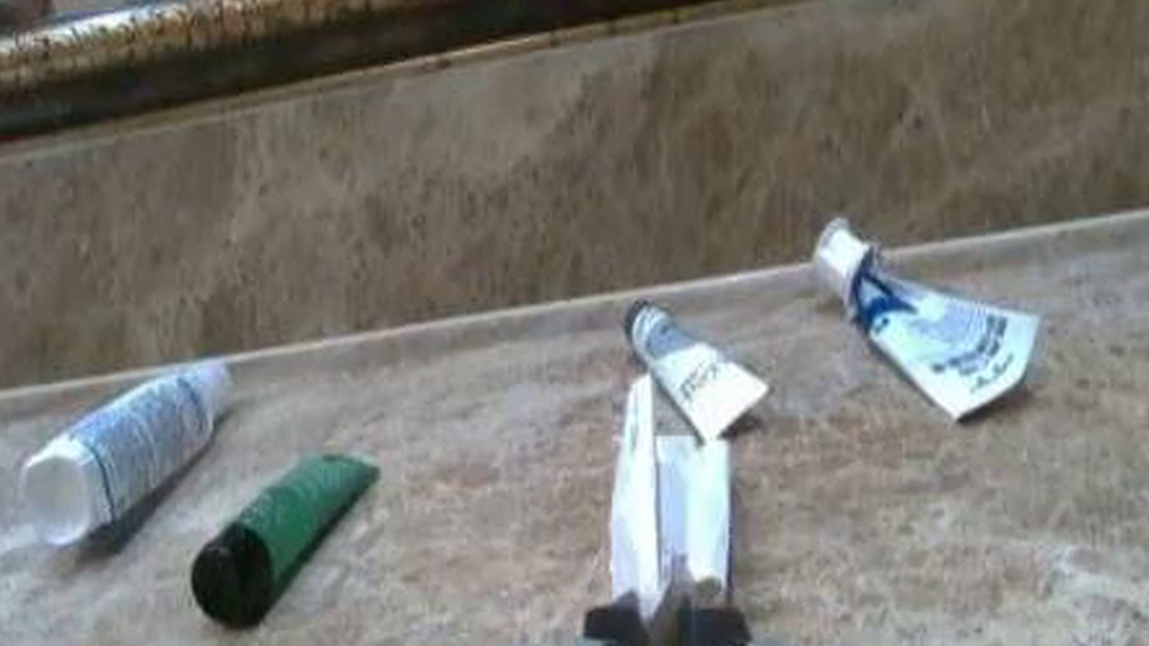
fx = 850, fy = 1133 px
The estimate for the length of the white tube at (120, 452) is 12.6cm.
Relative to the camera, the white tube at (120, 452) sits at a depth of 38.5cm.
